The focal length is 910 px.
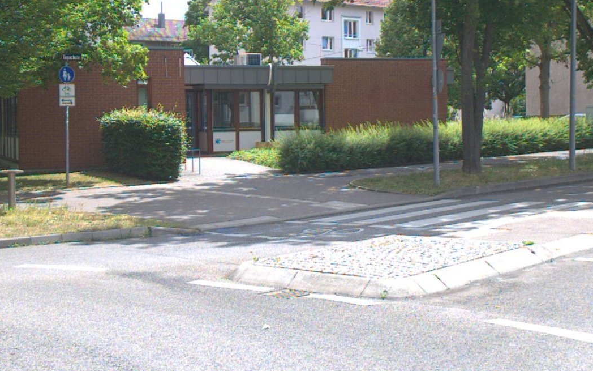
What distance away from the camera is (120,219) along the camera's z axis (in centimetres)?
1744

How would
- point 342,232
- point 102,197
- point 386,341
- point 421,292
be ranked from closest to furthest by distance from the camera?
point 386,341 < point 421,292 < point 342,232 < point 102,197

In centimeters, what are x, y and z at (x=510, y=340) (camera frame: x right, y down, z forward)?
(159, 109, 693)

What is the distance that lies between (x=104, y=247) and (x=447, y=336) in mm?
8103

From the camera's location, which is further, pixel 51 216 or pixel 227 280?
pixel 51 216

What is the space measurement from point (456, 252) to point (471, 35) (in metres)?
13.4

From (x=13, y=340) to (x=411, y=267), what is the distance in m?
4.40

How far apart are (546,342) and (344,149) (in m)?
21.7

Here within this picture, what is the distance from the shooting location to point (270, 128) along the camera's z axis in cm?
3542

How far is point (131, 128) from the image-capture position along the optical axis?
25.4 m

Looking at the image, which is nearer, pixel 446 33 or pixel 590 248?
pixel 590 248

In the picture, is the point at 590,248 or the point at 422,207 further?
the point at 422,207

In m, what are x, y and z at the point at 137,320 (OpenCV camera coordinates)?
(-1.39, 1.12, 8.00)

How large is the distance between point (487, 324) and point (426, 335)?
0.63 meters

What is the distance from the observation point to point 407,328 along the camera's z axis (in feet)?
24.2

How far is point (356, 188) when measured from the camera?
22413 millimetres

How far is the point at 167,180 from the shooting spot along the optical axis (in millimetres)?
24956

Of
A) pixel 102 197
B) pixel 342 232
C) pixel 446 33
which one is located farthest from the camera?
pixel 446 33

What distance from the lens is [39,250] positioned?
14176mm

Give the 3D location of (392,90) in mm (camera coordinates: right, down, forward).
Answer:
(3934, -3681, 37413)

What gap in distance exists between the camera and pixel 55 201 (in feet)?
68.5

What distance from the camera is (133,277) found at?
1080 cm

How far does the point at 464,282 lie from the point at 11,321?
4.60 metres
